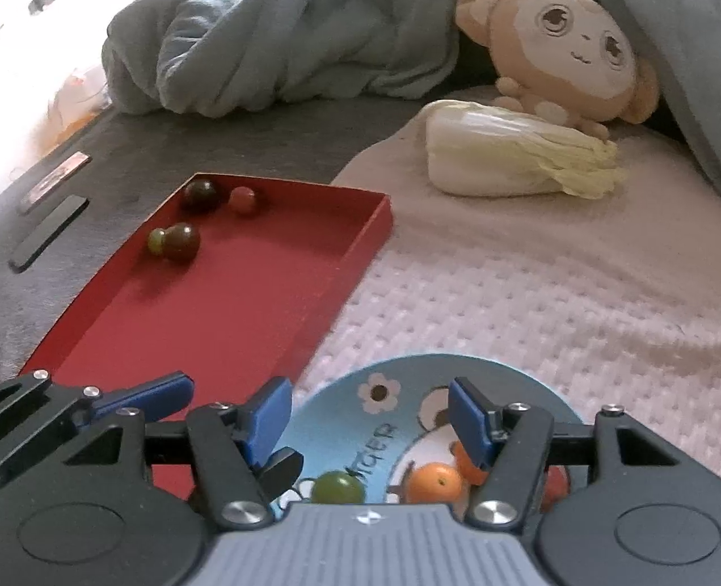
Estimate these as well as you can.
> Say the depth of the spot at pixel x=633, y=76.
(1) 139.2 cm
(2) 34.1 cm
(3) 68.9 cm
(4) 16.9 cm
2
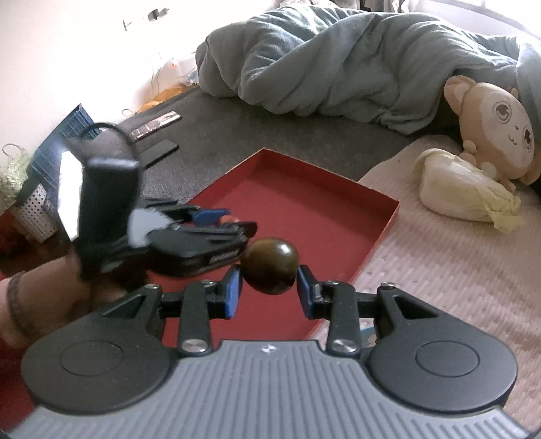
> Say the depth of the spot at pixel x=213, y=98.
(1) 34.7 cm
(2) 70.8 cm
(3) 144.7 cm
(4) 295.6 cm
2
